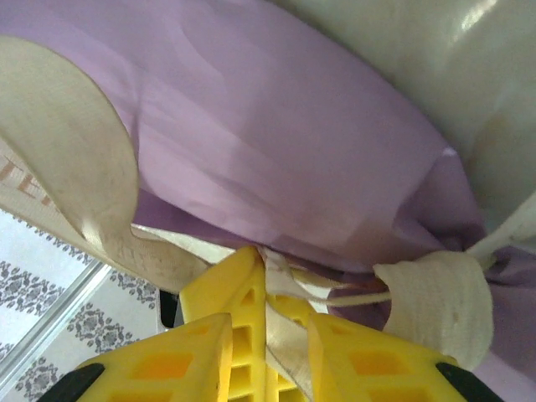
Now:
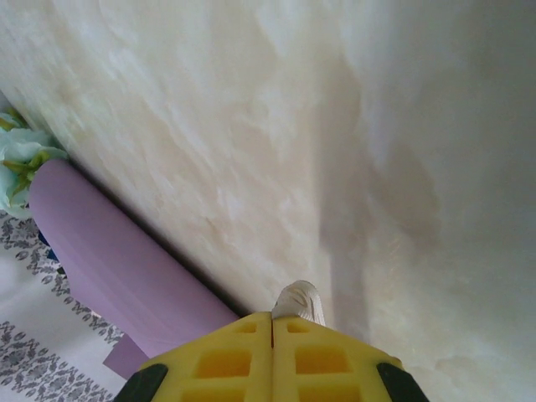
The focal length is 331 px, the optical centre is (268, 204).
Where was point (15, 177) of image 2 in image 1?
out of view
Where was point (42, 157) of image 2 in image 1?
out of view
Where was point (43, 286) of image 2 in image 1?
out of view
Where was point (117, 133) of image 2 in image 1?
out of view
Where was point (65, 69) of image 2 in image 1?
out of view
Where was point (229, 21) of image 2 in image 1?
out of view
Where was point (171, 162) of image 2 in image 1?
out of view
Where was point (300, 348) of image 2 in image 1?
on the gripper
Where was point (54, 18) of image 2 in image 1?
out of view
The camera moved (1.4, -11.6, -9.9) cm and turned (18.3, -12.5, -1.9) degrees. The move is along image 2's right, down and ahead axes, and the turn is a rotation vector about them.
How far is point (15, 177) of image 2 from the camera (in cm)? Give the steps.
Same point in image 1: out of view, so can't triangulate
Depth by eye: about 30.5 cm
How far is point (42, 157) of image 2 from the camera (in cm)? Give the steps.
Same point in image 1: out of view, so can't triangulate
Depth by eye: about 30.6 cm
